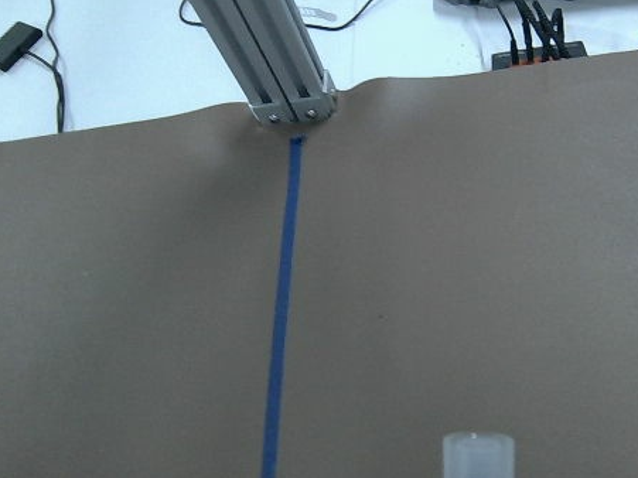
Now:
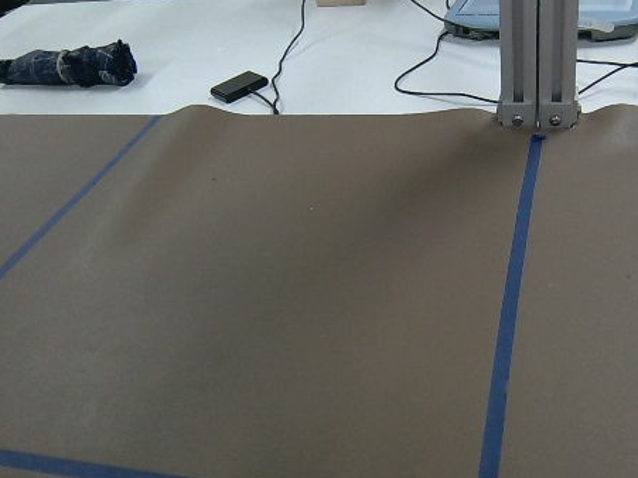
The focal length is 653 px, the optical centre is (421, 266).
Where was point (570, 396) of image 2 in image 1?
[325, 467]
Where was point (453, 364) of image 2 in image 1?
[226, 449]
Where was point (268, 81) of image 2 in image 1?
[41, 32]
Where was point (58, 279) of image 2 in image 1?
out of view
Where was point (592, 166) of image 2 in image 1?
[350, 169]
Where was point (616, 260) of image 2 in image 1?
[368, 297]
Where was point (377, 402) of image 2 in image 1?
out of view
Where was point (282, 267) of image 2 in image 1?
[64, 357]
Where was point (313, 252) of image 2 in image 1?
[91, 332]
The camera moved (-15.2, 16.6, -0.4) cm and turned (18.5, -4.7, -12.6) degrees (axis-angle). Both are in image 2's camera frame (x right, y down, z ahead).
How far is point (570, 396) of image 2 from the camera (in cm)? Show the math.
Same point in image 1: (325, 467)
Lens distortion: small
With the camera's turn undone = (325, 467) rotated by (-18.5, 4.7, 12.6) degrees = (295, 701)
Disparity in y = 701 - 396 = 305 px
Pixels from centre = 701 - 266 = 435 px
Depth = (focal length * move down - pixels from centre * move ahead) / disparity = (653 * 16.6 - 435 * (-0.4)) / 305 = (10839.8 - (-174)) / 305 = 11013.8 / 305 = 36.1 cm
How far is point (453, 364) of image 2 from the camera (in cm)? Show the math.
Same point in image 1: (226, 449)
Lens distortion: small
With the camera's turn undone = (226, 449) rotated by (-18.5, 4.7, 12.6) degrees = (195, 648)
Disparity in y = 648 - 364 = 284 px
Pixels from centre = 648 - 266 = 382 px
Depth = (focal length * move down - pixels from centre * move ahead) / disparity = (653 * 16.6 - 382 * (-0.4)) / 284 = (10839.8 - (-152.8)) / 284 = 10992.6 / 284 = 38.7 cm
